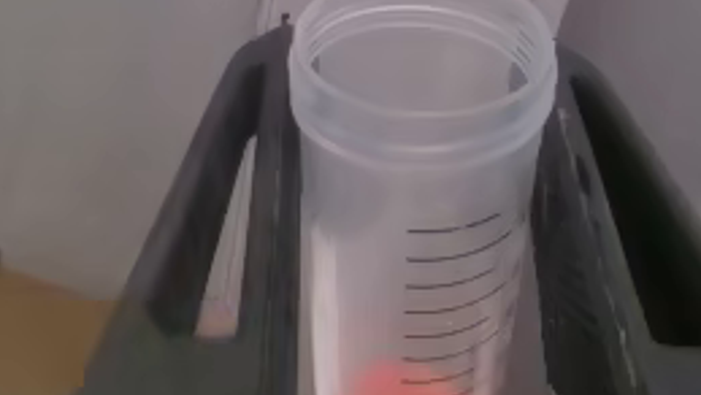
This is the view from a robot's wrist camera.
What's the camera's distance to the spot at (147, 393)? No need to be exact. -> Around 0.08 m.
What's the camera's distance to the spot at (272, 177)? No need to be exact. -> Around 0.10 m.
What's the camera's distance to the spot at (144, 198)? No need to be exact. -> Around 1.31 m.
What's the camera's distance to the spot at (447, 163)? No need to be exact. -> Around 0.11 m.
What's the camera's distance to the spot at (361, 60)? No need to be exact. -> Around 0.13 m.
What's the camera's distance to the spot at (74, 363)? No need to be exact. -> Around 1.32 m.
